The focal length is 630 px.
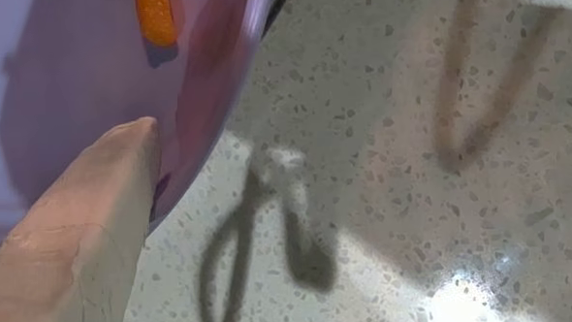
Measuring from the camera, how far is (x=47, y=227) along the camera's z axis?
3.75 inches

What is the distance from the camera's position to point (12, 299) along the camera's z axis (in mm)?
82

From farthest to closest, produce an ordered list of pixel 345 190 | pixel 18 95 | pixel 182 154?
pixel 345 190 → pixel 18 95 → pixel 182 154

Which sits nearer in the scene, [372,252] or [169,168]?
[169,168]

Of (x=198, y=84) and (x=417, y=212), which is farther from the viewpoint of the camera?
(x=417, y=212)

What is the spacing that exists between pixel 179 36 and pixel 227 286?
132mm

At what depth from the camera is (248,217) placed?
9.25 inches

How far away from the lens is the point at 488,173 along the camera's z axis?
19.7cm

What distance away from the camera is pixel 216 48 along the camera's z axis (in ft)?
0.41

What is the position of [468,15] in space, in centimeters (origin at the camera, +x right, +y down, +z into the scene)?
(5.5, -4.4, 18.6)

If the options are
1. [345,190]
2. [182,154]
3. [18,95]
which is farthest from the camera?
[345,190]

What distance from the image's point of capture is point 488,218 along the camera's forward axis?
201 millimetres

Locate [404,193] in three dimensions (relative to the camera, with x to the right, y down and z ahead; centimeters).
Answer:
(4.0, 1.1, 20.9)

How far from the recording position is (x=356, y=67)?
203 mm

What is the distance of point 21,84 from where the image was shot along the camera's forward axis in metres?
0.17

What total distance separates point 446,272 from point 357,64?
0.254 feet

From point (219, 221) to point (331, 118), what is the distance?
6.3 centimetres

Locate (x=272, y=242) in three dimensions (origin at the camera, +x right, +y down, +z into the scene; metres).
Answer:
(-0.005, 0.031, 0.235)

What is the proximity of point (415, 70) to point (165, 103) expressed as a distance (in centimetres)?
8.6

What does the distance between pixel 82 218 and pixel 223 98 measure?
0.115ft

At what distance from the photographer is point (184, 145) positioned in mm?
127

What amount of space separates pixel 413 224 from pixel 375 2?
75 mm

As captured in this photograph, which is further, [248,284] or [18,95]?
[248,284]
